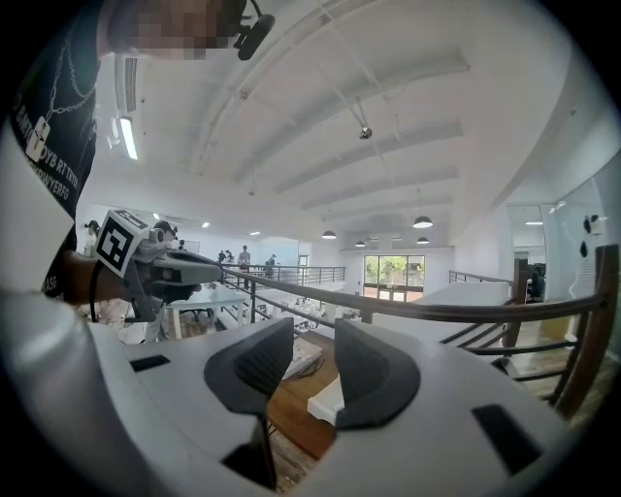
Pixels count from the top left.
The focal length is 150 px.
distance camera to the point at [268, 146]:
3.0 m.
dist the point at [357, 154] to the point at [365, 263]:
5.0 m.
the point at [357, 154] camera distance:
3.2 m.
the point at [365, 263] depth:
6.9 m.
the point at [346, 261] vs the point at [365, 142] nearer camera:
The point at [365, 142].
nearest pick (the point at [242, 173], the point at [317, 251]):
The point at [242, 173].
Euclidean the point at [317, 251]–the point at [365, 142]:
4.5 m.
